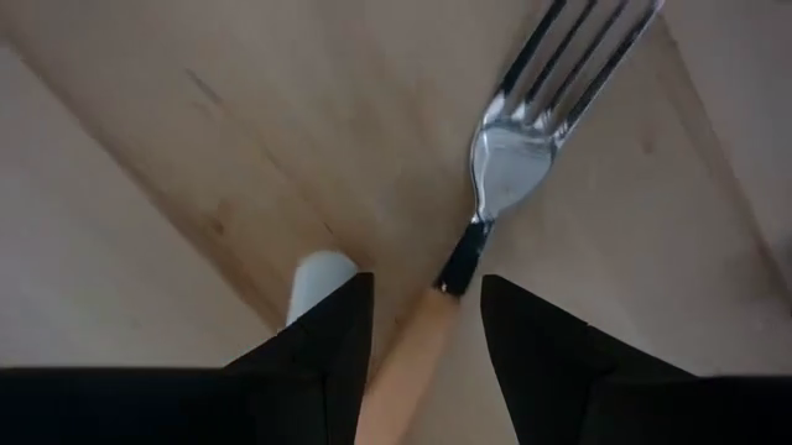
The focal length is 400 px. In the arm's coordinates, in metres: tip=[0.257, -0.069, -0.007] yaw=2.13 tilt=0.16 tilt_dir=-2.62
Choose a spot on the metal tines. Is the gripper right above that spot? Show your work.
Metal tines: pixel (541, 84)
Where the gripper would land: (433, 287)
Offset right in the picture ≈ 0.028 m
Offset up in the picture ≈ 0.056 m
Picture right, in the arm's axes = (cos(yaw), sin(yaw)) = (cos(2.13), sin(2.13)) = (-0.531, 0.848)
Picture up, in the arm's axes = (-sin(yaw), cos(yaw)) = (-0.848, -0.531)
Move = offset right * picture right + offset up * picture up = 0.028 * (-0.531, 0.848) + 0.056 * (-0.848, -0.531) = (-0.062, -0.006) m
Target = tip + move = (0.257, -0.069) + (-0.062, -0.006) = (0.195, -0.075) m
Length of the move = sqrt((-0.062)^2 + (-0.006)^2) = 0.062 m
Lined up (within 0.02 m)? 0.062 >= 0.02, so no
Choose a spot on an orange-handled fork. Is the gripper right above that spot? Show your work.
Orange-handled fork: pixel (423, 346)
Where the gripper would land: (433, 287)
Offset right in the picture ≈ -0.003 m
Offset up in the picture ≈ -0.020 m
Picture right, in the arm's axes = (cos(yaw), sin(yaw)) = (cos(2.13), sin(2.13)) = (-0.531, 0.848)
Picture up, in the arm's axes = (-sin(yaw), cos(yaw)) = (-0.848, -0.531)
Move = offset right * picture right + offset up * picture up = -0.003 * (-0.531, 0.848) + (-0.020) * (-0.848, -0.531) = (0.019, 0.008) m
Target = tip + move = (0.257, -0.069) + (0.019, 0.008) = (0.276, -0.061) m
Length of the move = sqrt(0.019^2 + 0.008^2) = 0.021 m
Lined up (within 0.02 m)? 0.021 >= 0.02, so no
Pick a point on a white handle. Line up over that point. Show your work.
White handle: pixel (319, 278)
Where the gripper would land: (433, 287)
Offset right in the picture ≈ -0.031 m
Offset up in the picture ≈ 0.004 m
Picture right, in the arm's axes = (cos(yaw), sin(yaw)) = (cos(2.13), sin(2.13)) = (-0.531, 0.848)
Picture up, in the arm's axes = (-sin(yaw), cos(yaw)) = (-0.848, -0.531)
Move = offset right * picture right + offset up * picture up = -0.031 * (-0.531, 0.848) + 0.004 * (-0.848, -0.531) = (0.013, -0.028) m
Target = tip + move = (0.257, -0.069) + (0.013, -0.028) = (0.270, -0.097) m
Length of the move = sqrt(0.013^2 + (-0.028)^2) = 0.031 m
Lined up to begin with (within 0.02 m)? 0.031 >= 0.02, so no
